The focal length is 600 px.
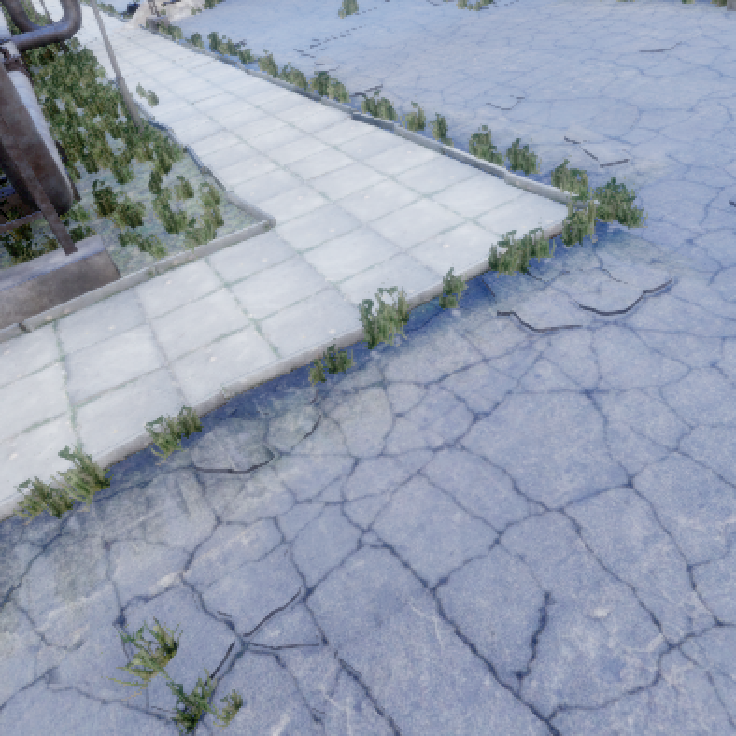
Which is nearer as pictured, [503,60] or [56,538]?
[56,538]

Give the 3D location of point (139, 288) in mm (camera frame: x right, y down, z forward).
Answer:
(-2966, -1072, 7791)

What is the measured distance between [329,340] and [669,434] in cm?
310

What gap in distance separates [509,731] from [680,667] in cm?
100

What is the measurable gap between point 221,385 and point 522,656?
347 cm

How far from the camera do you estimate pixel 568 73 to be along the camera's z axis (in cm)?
1079

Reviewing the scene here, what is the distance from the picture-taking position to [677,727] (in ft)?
10.5

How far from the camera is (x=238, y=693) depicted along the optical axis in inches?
150

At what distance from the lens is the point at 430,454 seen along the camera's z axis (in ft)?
15.8

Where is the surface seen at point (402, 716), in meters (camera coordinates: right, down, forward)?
(0.20, 1.88, 3.48)

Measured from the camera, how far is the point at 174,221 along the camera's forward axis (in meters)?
8.69

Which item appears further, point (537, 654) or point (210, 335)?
point (210, 335)

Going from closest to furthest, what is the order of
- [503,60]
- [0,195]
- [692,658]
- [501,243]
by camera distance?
1. [692,658]
2. [501,243]
3. [0,195]
4. [503,60]

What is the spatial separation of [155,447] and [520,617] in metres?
3.42

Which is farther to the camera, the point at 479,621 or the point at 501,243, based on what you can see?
the point at 501,243

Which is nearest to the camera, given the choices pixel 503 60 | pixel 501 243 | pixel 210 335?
pixel 501 243

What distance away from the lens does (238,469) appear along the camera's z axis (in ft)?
16.5

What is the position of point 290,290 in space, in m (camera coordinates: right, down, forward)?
(-0.91, -0.95, 7.02)

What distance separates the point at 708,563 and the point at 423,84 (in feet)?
35.9

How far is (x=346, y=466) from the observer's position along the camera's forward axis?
490cm

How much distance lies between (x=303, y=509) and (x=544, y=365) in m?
2.39

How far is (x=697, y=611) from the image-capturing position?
356 cm

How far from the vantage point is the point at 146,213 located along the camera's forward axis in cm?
963
